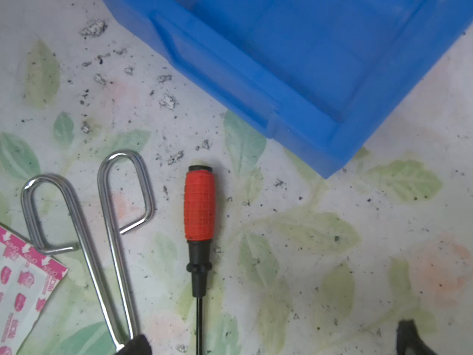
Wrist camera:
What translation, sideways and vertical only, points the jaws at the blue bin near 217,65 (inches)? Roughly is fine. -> 1 to the left / 3 up
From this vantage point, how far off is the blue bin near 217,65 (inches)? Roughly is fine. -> 5
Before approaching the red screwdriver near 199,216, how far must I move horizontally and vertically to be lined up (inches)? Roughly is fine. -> 2 to the left / 0 up
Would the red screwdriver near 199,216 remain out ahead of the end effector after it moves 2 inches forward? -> Yes.
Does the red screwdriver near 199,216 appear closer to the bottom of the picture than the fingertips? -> No.
